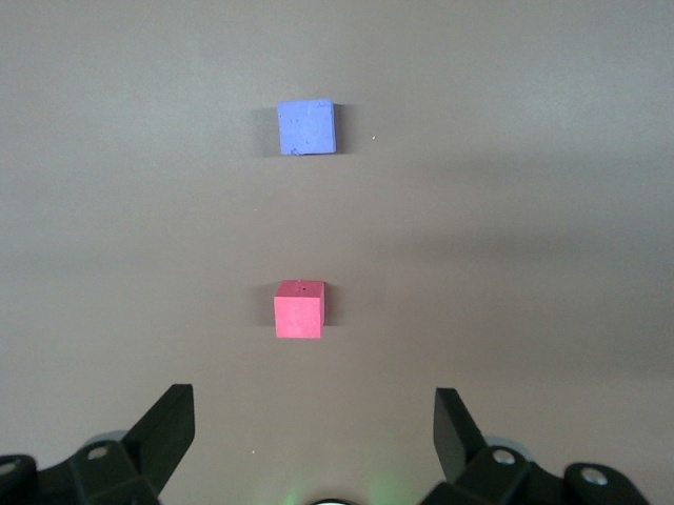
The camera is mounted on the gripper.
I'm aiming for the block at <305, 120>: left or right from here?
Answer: My answer: left.
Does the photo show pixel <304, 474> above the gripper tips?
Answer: No.
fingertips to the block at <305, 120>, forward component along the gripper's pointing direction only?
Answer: The block at <305, 120>: 317 mm.
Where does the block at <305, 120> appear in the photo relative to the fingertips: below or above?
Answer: In the photo, the block at <305, 120> is above the fingertips.
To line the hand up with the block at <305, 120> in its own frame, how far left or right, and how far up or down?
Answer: Move the gripper 29 mm left and 191 mm up.
